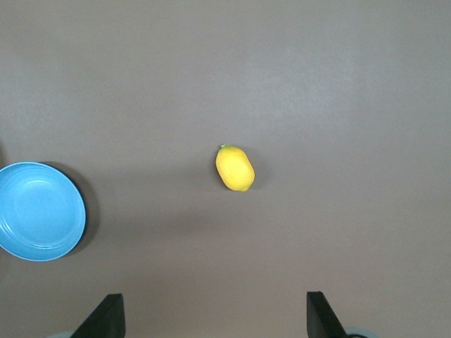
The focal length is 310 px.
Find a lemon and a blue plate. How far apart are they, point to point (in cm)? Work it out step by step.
Lemon: at (235, 170), depth ≈ 54.8 cm
Blue plate: at (32, 206), depth ≈ 60.2 cm
Offset in the image plane ≈ 40.5 cm
Depth offset = 60.2 - 54.8 = 5.4 cm
Straight-line distance = sqrt(offset in the image plane^2 + depth offset^2) = sqrt(40.5^2 + 5.4^2) = 40.9 cm
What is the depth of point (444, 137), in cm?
59.0
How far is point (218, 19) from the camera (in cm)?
55.5
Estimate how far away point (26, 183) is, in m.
0.594
